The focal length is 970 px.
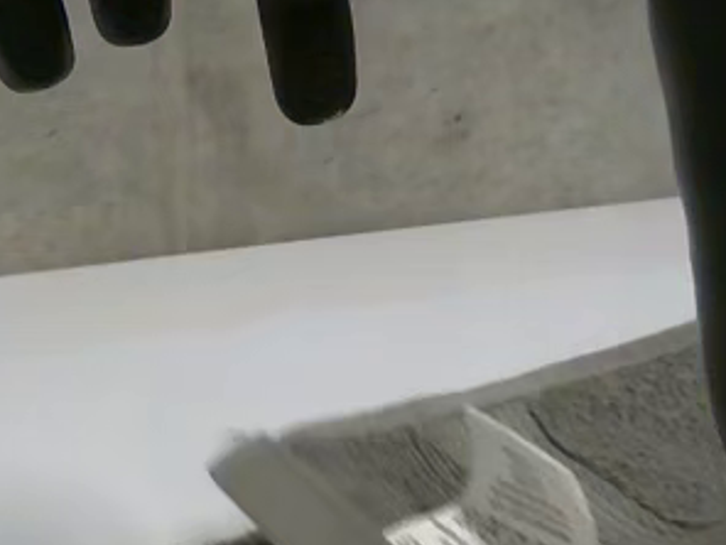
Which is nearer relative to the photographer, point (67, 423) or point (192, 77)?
point (67, 423)

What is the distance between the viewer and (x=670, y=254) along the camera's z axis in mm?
635

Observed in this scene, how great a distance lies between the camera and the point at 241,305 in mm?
544

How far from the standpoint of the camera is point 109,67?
1.978 feet

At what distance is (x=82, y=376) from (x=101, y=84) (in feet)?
0.749

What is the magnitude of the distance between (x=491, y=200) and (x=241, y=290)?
256 mm

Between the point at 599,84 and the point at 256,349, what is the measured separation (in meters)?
0.419

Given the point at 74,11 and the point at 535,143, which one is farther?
the point at 535,143

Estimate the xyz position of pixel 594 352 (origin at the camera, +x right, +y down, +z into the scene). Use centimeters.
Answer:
(10.8, 3.8, 45.8)

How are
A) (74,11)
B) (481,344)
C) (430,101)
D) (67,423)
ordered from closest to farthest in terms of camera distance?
(67,423), (481,344), (74,11), (430,101)

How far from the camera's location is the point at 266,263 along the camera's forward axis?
24.85 inches

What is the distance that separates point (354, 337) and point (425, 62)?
11.10 inches

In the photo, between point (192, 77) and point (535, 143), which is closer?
point (192, 77)

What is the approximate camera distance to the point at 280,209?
2.217 ft

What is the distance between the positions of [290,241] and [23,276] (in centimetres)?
18.4

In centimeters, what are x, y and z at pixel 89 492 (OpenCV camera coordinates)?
(-10.3, 8.3, 35.3)

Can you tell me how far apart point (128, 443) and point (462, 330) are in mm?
185

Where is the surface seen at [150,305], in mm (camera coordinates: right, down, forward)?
(-122, 19, 548)

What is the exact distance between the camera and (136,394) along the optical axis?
0.430m

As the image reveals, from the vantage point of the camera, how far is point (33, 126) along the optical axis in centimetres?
59.1

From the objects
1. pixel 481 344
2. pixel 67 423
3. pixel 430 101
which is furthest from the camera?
pixel 430 101

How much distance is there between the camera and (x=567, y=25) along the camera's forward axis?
742mm

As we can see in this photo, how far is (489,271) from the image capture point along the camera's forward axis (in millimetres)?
601
